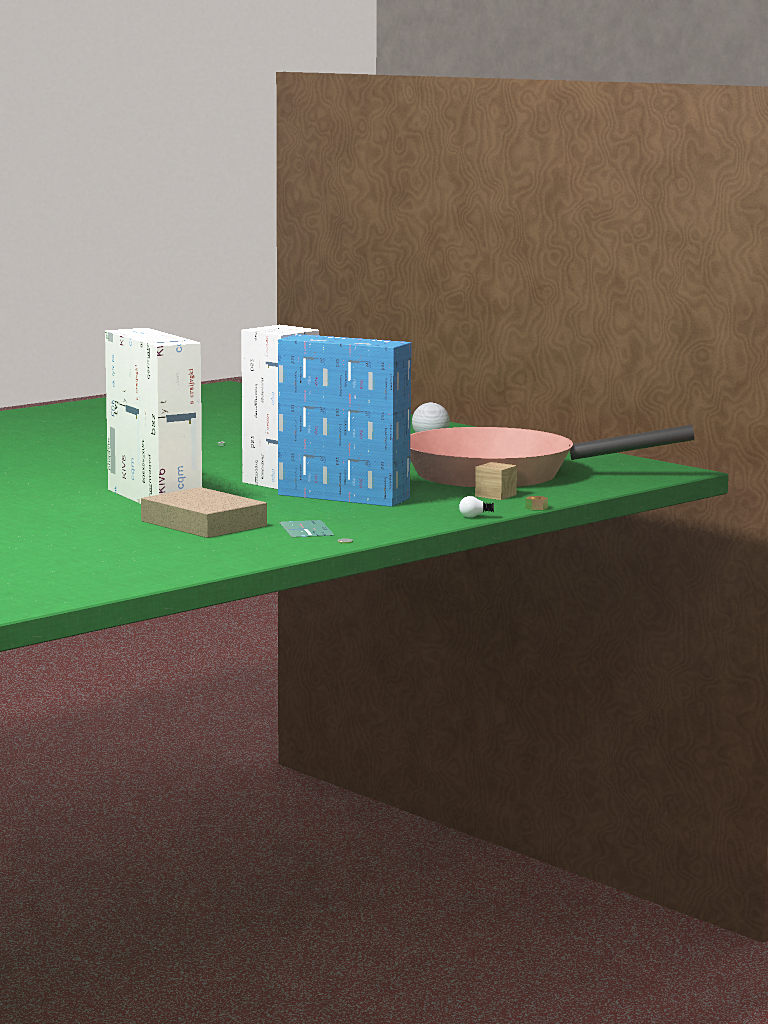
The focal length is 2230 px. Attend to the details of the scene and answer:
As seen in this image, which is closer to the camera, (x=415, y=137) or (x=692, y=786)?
(x=692, y=786)

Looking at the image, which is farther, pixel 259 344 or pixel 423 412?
pixel 423 412

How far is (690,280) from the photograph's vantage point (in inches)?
129.16

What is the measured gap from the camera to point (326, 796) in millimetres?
3983

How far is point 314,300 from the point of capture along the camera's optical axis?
12.779 feet

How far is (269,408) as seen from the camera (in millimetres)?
2984

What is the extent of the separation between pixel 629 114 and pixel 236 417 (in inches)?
30.66

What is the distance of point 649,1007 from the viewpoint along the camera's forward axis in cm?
313.5

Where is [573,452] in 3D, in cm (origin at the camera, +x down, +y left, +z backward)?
(-8.2, -26.3, -308.7)

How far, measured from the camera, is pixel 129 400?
2.896 meters

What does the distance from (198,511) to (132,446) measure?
22.9 centimetres

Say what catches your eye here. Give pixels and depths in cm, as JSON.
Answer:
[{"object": "ball", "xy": [430, 417], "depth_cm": 333.0}, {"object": "bulb", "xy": [474, 507], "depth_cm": 282.1}]

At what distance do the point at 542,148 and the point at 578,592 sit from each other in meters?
0.699

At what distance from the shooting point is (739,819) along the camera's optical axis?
132.22 inches

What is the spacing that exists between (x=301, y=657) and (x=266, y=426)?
1133mm

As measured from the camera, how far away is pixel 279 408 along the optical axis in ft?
9.633

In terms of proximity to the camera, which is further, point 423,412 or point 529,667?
point 529,667

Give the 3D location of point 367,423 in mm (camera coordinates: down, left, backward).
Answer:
(-115, 21, -2886)
